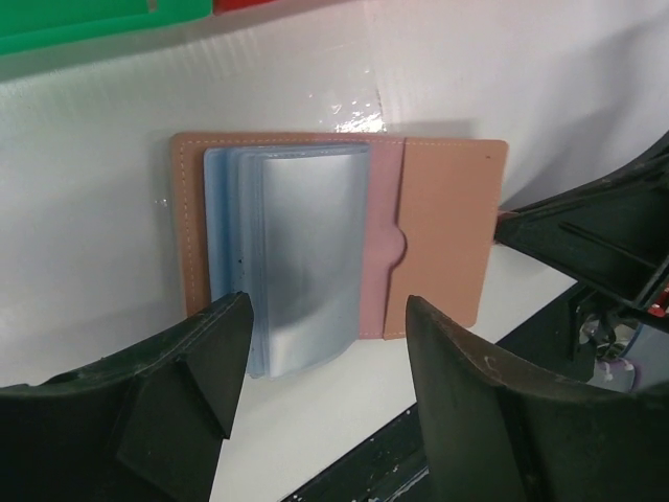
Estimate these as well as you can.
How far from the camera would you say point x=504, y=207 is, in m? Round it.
roughly 0.25 metres
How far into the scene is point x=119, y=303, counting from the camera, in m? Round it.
roughly 0.15 metres
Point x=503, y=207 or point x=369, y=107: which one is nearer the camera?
point x=369, y=107
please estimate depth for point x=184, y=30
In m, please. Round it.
roughly 0.13 metres
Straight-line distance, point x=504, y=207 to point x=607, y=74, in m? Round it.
roughly 0.12 metres
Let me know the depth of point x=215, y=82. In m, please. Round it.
roughly 0.14 metres
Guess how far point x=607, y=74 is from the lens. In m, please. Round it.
roughly 0.26 metres
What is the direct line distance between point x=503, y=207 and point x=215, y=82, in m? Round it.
roughly 0.18 metres
